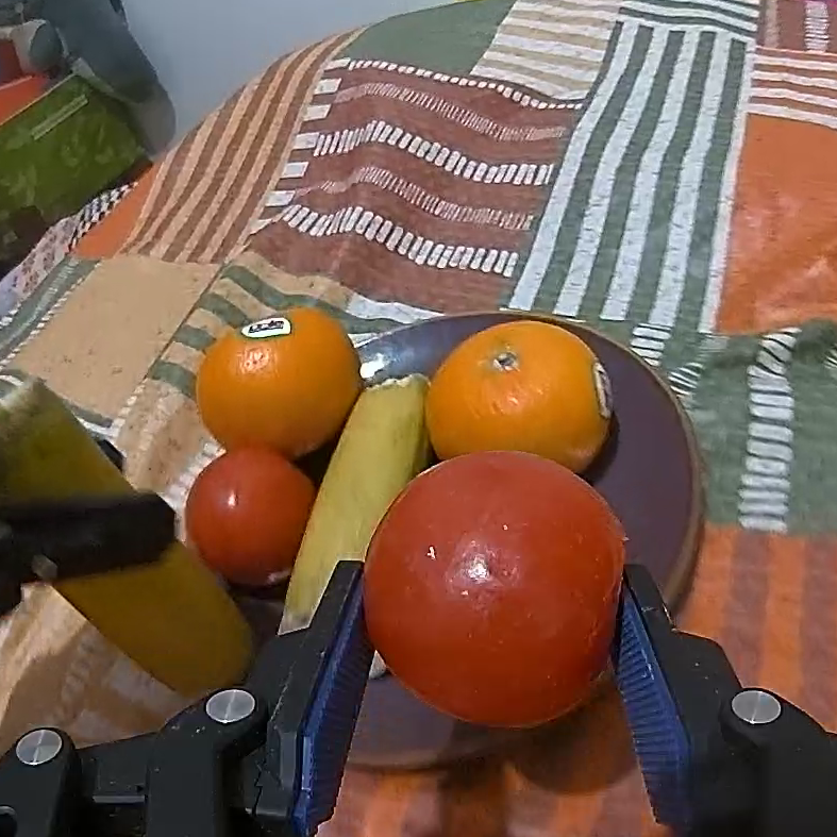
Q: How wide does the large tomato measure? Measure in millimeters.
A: Measured across, the large tomato comes to 42mm.
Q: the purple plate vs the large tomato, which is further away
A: Of the purple plate and the large tomato, the one with the larger depth is the purple plate.
